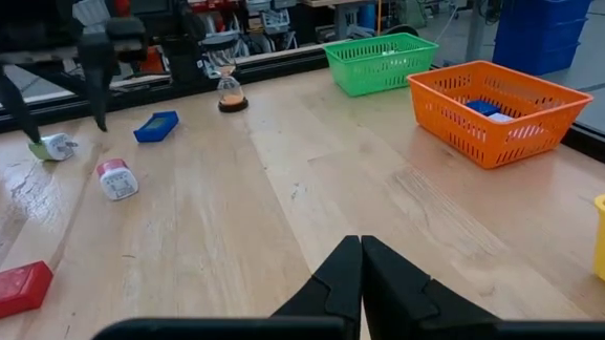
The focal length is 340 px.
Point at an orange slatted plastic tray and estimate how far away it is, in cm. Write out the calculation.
Location: (460, 129)
Edge pixels: (411, 91), (561, 138)
Size in pixels = √((561 - 411)² + (138 - 91)²) = 157 px
Actual size ≈ 15.9 cm
Distance = focal length · actual size / size in pixels = 340 · 15.9 / 157 = 34.4 cm
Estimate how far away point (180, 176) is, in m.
0.371
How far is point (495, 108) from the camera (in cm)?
40.3
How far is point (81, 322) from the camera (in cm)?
22.9
